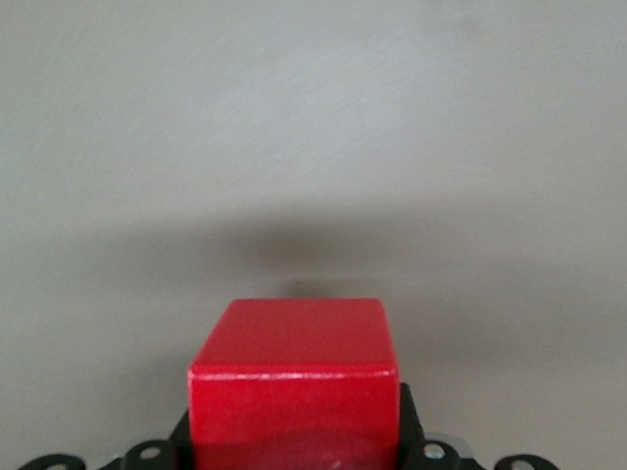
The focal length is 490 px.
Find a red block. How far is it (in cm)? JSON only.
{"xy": [294, 376], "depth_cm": 10.9}
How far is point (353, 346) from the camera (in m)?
0.119
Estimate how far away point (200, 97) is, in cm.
21.2
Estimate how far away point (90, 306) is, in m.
0.220
